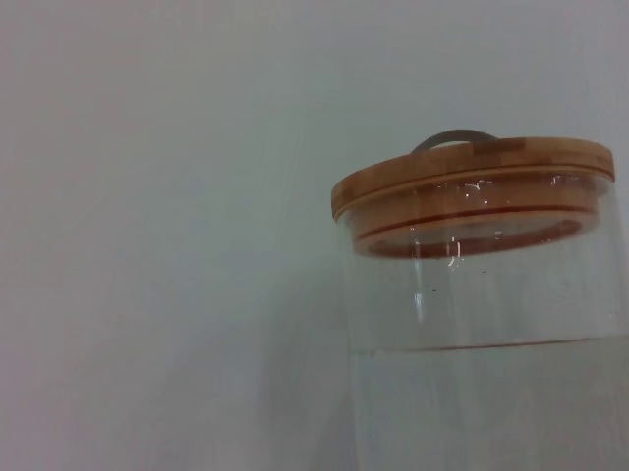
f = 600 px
What depth would a depth sensor at the camera report for point column 301, row 61? I need it in centimeters.
47.0 cm

Camera-to-point column 108, row 141 range? I need it in centimeters.
43.9 cm

what depth is point column 289, row 427 at
I need it in centimeters.
40.1 cm

